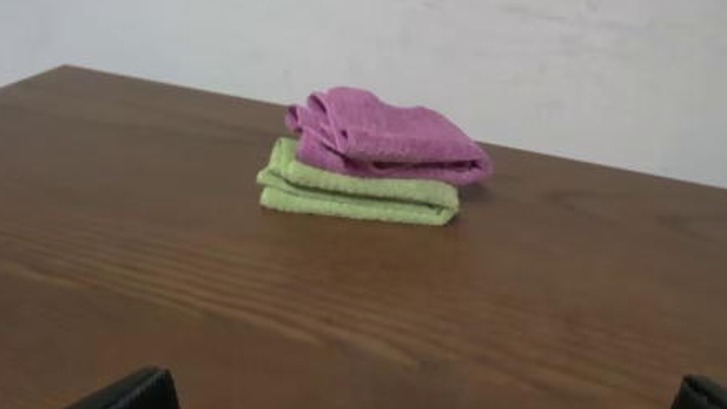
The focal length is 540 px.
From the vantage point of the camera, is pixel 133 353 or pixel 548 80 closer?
pixel 133 353

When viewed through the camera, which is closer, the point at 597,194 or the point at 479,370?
the point at 479,370

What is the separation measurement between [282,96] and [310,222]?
0.971 ft

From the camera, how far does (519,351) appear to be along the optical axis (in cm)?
33.4

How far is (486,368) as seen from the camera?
32.1cm

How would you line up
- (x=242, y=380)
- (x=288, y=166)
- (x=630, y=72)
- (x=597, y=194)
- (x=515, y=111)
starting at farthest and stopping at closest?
(x=515, y=111) → (x=630, y=72) → (x=597, y=194) → (x=288, y=166) → (x=242, y=380)

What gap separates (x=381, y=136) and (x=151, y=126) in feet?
0.908

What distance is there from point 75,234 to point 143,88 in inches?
11.99

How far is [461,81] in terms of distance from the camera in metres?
0.620

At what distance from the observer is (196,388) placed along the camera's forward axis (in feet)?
0.981

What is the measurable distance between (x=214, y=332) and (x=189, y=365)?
0.028 m

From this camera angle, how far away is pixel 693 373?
1.063ft

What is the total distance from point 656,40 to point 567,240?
265 mm

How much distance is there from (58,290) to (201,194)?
0.139 meters

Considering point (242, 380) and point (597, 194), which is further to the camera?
point (597, 194)

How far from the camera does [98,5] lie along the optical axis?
2.322 ft

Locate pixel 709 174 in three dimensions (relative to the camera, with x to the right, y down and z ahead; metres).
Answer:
(0.401, -0.035, 0.582)

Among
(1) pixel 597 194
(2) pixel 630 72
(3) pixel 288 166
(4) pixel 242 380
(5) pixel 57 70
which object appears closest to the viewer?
(4) pixel 242 380

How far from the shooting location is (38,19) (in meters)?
0.740

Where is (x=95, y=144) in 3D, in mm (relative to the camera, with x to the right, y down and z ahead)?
(-251, -56, 535)

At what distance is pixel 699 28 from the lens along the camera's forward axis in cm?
52.6

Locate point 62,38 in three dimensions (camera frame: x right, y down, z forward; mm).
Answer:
(-390, -216, 744)

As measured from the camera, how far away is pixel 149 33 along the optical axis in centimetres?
70.5
